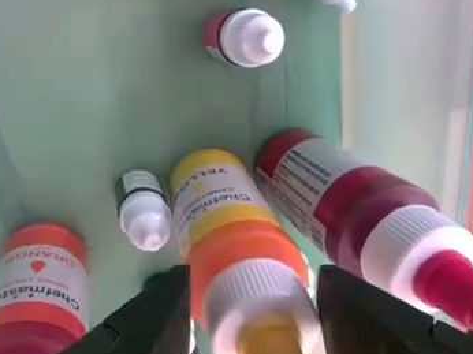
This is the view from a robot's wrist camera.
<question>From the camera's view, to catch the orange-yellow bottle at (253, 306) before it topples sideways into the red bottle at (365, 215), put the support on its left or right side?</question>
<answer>right</answer>
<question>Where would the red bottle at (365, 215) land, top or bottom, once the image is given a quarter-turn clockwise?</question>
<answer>bottom</answer>
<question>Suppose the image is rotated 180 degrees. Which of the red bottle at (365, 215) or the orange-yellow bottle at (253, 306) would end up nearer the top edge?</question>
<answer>the orange-yellow bottle</answer>
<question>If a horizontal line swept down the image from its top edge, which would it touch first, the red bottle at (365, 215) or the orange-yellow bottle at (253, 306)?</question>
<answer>the red bottle</answer>
